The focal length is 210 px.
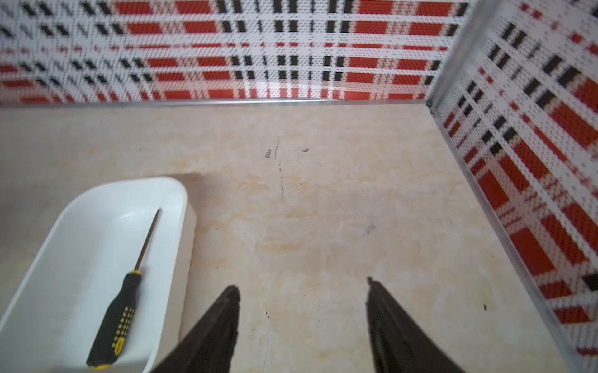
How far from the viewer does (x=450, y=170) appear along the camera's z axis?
40.2 centimetres

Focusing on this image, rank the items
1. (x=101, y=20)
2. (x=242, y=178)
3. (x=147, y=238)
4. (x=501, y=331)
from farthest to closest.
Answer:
(x=101, y=20) > (x=242, y=178) > (x=147, y=238) > (x=501, y=331)

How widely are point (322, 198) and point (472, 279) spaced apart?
24.2 centimetres

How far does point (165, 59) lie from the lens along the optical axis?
0.488 m

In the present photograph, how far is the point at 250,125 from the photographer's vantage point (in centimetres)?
47.2

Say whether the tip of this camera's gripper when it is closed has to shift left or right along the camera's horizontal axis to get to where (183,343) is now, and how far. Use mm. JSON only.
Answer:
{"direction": "left", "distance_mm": 35}

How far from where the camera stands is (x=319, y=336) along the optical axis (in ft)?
0.856

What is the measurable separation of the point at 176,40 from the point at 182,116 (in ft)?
0.492

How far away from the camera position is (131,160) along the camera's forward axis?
418mm

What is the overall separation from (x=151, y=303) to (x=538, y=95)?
64.2cm

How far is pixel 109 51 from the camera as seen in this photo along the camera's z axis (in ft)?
1.533

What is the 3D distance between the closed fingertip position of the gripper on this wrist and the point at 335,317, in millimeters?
216

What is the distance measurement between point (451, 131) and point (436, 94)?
9.7cm

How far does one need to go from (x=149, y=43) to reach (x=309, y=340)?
61.4cm

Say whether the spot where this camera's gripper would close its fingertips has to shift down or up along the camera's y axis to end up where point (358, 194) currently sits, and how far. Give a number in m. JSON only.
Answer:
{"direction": "up", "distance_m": 0.030}

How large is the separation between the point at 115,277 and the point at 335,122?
46.0 cm

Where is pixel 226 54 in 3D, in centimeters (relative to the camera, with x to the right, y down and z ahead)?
(-17.5, -27.7, 48.6)

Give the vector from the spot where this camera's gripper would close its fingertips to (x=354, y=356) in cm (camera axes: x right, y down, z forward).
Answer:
(6.4, 14.6, 15.6)

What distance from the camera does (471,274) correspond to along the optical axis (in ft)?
0.987

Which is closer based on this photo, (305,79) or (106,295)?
(106,295)

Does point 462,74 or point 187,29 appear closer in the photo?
point 187,29

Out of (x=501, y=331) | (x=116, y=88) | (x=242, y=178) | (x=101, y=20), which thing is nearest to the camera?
(x=501, y=331)

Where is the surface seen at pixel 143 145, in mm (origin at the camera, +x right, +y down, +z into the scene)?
(-334, -72, 440)

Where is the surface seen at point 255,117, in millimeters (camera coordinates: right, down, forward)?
(-106, -139, 486)

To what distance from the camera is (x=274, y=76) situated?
52.8 cm

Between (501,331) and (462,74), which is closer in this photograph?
(501,331)

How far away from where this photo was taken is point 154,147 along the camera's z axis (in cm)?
43.6
